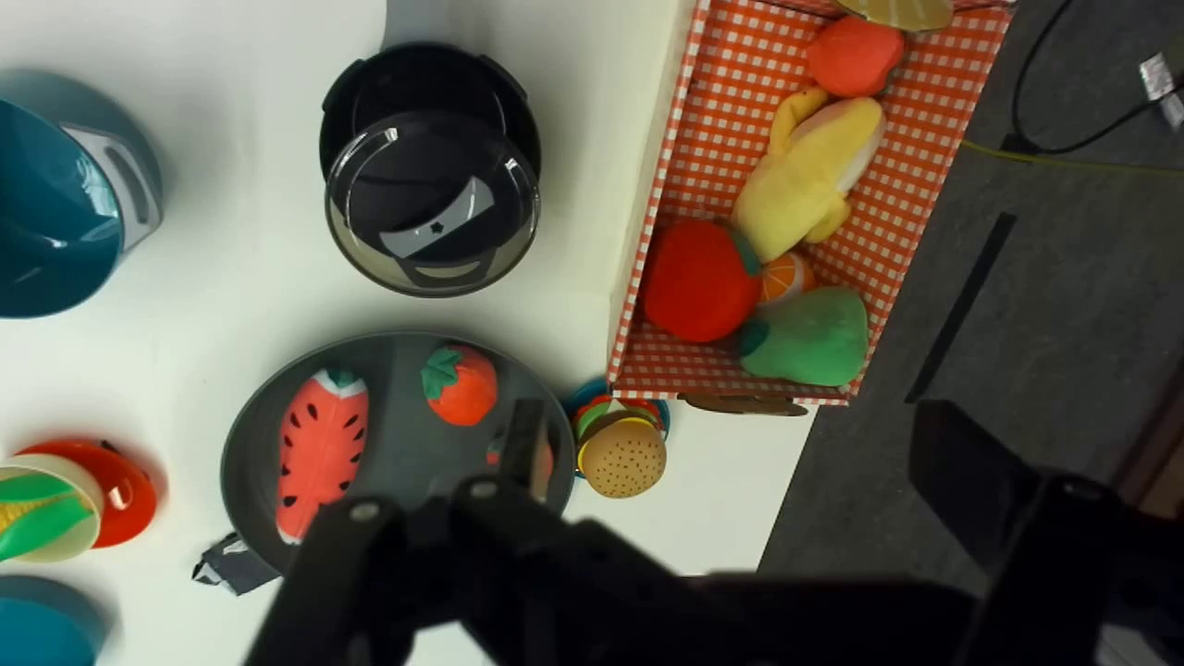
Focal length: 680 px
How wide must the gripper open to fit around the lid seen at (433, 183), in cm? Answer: 11.0 centimeters.
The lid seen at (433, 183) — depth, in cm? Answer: 34.9 centimeters.
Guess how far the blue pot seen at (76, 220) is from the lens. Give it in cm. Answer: 39.7 centimeters.
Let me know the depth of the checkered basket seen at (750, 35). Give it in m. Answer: 0.431 meters.
